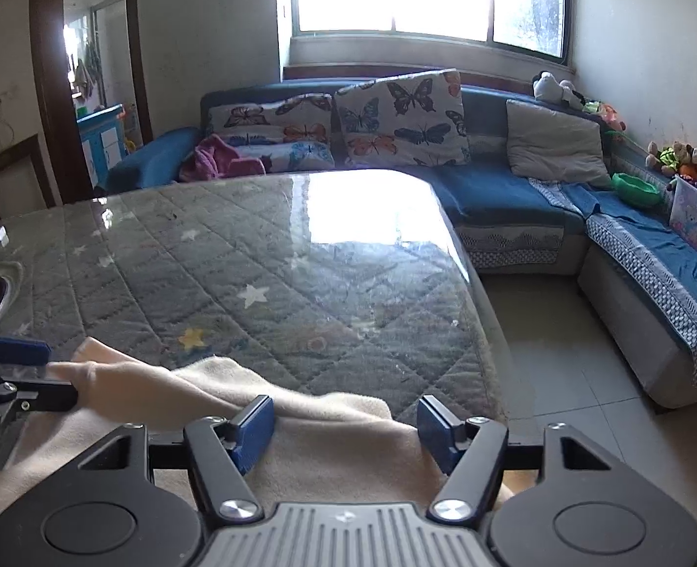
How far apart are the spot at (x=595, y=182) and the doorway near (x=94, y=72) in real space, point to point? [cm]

435 centimetres.

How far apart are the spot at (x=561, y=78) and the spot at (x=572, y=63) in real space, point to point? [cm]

19 centimetres.

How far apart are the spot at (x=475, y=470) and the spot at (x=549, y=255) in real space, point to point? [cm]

146 centimetres.

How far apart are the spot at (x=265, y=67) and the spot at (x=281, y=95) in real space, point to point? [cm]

22 centimetres.

